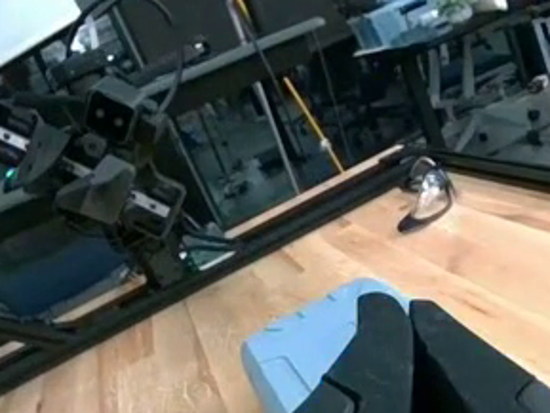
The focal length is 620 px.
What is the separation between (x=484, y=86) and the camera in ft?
11.646

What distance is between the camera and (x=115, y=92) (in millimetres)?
589

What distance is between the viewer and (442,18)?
2.556 m

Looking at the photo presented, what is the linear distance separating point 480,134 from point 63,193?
322.8 centimetres

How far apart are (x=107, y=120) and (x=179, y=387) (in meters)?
0.252

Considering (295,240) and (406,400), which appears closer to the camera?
(406,400)

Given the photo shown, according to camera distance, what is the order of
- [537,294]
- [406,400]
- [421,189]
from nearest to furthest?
1. [406,400]
2. [537,294]
3. [421,189]

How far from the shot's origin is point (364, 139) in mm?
3340

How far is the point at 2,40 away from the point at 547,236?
3279mm

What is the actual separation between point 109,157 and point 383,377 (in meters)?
0.536

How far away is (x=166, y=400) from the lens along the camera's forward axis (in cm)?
53.2

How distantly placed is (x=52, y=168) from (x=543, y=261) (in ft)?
1.388

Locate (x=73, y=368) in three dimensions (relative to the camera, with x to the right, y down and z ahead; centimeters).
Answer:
(-21.7, 17.7, 69.8)

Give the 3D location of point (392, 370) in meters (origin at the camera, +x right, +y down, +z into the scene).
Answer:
(0.015, 0.020, 0.074)

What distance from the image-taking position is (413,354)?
8.2 centimetres

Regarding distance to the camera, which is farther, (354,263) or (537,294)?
(354,263)

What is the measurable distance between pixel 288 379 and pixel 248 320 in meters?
0.251

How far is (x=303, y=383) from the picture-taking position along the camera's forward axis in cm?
35.2

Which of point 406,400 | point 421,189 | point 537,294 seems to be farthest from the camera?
point 421,189

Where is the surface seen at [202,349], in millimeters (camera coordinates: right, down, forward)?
(-67, 136, 596)

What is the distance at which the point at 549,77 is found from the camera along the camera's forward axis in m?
3.518

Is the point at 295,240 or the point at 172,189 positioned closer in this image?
the point at 172,189

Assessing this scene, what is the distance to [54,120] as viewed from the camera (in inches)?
24.11
